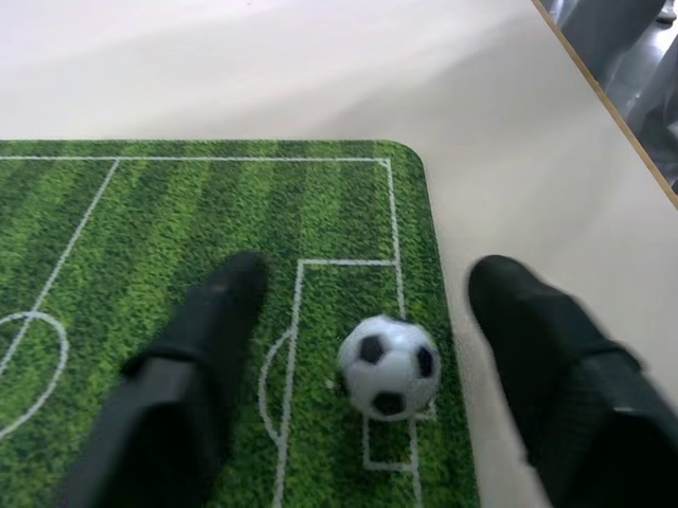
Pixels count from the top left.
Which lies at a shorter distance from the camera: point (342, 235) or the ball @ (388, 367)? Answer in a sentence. Comparing point (342, 235) with the ball @ (388, 367), the nearer to the camera is the ball @ (388, 367).
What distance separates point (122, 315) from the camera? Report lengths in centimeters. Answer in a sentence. In this image, the depth of point (122, 315) is roughly 13.2 centimeters.
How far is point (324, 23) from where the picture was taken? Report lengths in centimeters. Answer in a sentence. The z-distance from the camera to point (324, 23) is 26.9 centimeters.
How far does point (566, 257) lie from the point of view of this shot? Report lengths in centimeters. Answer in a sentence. The camera sees point (566, 257) at a depth of 13.9 centimeters.
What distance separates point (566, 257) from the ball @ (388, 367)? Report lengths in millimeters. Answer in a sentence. A straight line from point (566, 257) to the ball @ (388, 367) would be 83 millimeters long.
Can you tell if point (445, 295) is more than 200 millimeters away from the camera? No.
